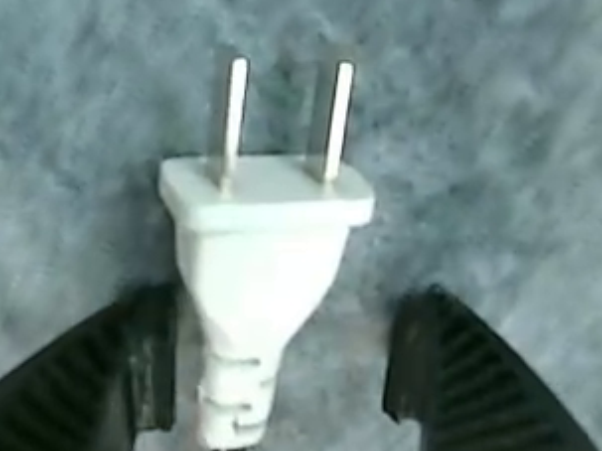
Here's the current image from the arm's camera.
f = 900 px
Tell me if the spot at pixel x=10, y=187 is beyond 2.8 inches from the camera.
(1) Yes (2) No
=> (1)
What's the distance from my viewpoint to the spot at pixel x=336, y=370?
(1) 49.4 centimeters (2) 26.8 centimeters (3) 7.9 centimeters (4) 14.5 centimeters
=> (4)
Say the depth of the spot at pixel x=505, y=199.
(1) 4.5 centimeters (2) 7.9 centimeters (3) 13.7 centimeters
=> (3)
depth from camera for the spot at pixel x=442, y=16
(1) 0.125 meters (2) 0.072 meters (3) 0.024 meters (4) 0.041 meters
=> (1)
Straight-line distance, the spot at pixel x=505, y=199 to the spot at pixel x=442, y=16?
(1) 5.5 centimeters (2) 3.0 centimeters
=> (2)
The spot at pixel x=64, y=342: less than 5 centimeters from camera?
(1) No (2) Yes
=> (1)
